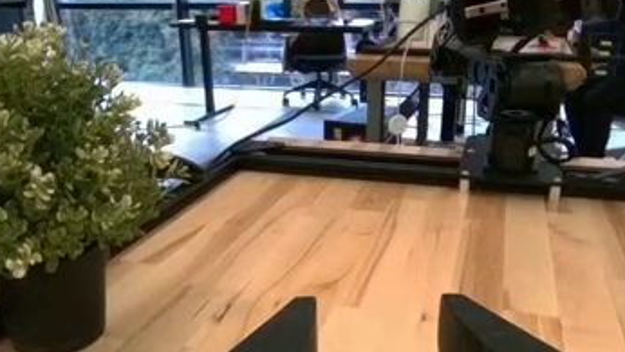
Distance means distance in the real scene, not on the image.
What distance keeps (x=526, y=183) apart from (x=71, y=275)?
0.527 metres

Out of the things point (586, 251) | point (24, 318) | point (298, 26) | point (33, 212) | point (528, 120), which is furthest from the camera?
point (298, 26)

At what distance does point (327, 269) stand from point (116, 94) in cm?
24.1

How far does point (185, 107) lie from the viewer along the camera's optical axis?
437.0 centimetres

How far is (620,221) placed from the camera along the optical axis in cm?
62.4

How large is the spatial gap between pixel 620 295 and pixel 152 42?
4258 mm

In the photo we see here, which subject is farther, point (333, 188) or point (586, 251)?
point (333, 188)

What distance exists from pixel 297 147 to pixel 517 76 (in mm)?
335

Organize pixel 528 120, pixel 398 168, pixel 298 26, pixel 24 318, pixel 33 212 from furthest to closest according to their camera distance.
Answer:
pixel 298 26
pixel 398 168
pixel 528 120
pixel 24 318
pixel 33 212

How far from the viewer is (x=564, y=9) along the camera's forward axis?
541 mm

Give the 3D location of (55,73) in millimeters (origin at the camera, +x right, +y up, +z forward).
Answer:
(-150, 59, 351)

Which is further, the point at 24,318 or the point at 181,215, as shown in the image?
the point at 181,215

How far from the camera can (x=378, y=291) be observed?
48.8cm

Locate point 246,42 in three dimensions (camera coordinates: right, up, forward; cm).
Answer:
(-44.2, 89.7, 405.7)

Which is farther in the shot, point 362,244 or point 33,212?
point 362,244

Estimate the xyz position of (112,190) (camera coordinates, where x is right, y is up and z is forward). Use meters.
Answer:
(-0.116, -0.009, 0.346)

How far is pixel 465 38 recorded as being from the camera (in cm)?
58.2

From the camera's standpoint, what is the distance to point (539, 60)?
68.3cm

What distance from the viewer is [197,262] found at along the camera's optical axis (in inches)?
21.61

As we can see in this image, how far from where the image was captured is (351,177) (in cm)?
78.5

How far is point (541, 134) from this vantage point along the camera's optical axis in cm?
70.6

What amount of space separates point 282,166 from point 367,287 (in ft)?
1.140

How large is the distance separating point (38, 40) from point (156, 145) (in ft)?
0.296
